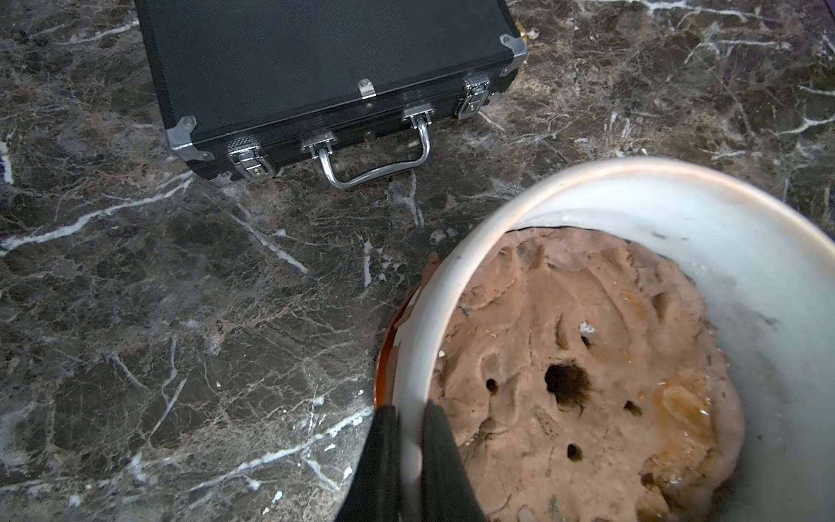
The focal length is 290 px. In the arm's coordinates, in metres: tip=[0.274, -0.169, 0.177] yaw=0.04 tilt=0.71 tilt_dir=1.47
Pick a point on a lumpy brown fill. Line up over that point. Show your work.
Lumpy brown fill: pixel (529, 370)
Spot straight below the gripper: (410, 418)
Offset right in the image ≈ 0.058 m
Offset up in the image ≈ 0.009 m
Image right, in the arm's axes = (cos(yaw), sin(yaw)) = (cos(0.04), sin(0.04)) = (0.999, 0.040)
Image up, in the arm's axes = (-sin(yaw), cos(yaw)) = (-0.040, 0.999)
Move = offset right · image right + offset up · image up = 0.058 · (0.999, 0.040) + 0.009 · (-0.040, 0.999) = (0.058, 0.011) m
Target = tip + move = (0.274, -0.169) + (0.058, 0.011) = (0.332, -0.158) m
Length of the move = √(0.058² + 0.011²) = 0.059 m
Lined up to begin with (within 0.02 m)? 0.059 ≥ 0.02, so no
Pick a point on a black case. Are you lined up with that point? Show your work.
Black case: pixel (282, 80)
Spot straight below the gripper: (410, 418)
Offset right in the image ≈ -0.087 m
Offset up in the image ≈ 0.201 m
Image right, in the arm's axes = (cos(yaw), sin(yaw)) = (cos(0.04), sin(0.04)) = (0.999, 0.040)
Image up, in the arm's axes = (-sin(yaw), cos(yaw)) = (-0.040, 0.999)
Move = offset right · image right + offset up · image up = -0.087 · (0.999, 0.040) + 0.201 · (-0.040, 0.999) = (-0.095, 0.197) m
Target = tip + move = (0.274, -0.169) + (-0.095, 0.197) = (0.179, 0.028) m
Length of the move = √((-0.095)² + 0.197²) = 0.219 m
Lined up (within 0.02 m)? 0.219 ≥ 0.02, so no
